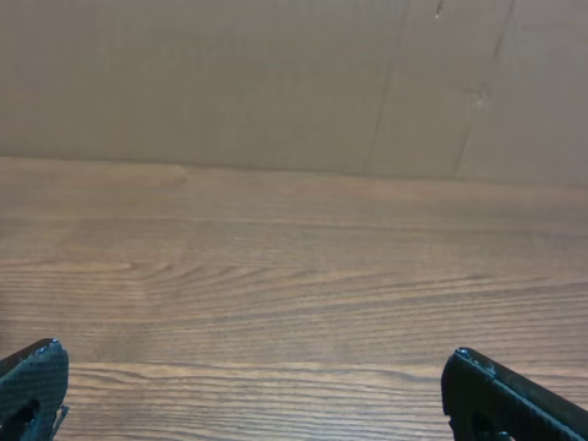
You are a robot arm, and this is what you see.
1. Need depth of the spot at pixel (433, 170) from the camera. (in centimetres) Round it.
66
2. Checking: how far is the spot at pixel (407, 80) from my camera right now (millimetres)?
579
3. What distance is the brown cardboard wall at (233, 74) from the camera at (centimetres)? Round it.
54
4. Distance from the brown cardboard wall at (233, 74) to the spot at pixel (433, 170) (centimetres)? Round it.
35
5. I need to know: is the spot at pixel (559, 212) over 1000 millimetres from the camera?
No
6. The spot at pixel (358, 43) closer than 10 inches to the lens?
No
